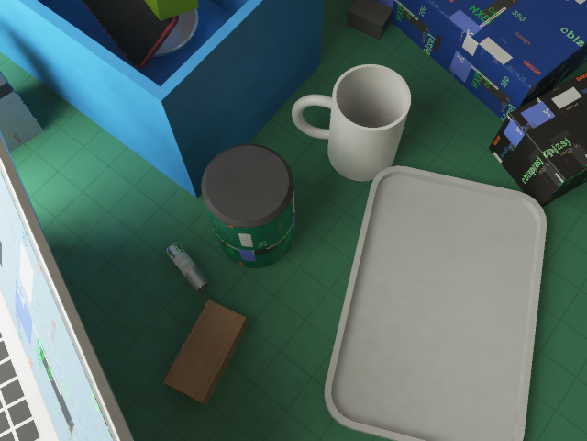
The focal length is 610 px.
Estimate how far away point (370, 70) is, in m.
0.545
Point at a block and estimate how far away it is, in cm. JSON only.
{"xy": [370, 17], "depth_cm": 65.4}
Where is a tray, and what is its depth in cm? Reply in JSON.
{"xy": [439, 311], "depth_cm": 55.2}
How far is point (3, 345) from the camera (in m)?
0.534
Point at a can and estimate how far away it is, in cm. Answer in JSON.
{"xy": [250, 204], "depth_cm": 47.7}
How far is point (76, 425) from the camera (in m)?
0.421
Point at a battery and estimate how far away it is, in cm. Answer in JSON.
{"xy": [188, 267], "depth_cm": 55.8}
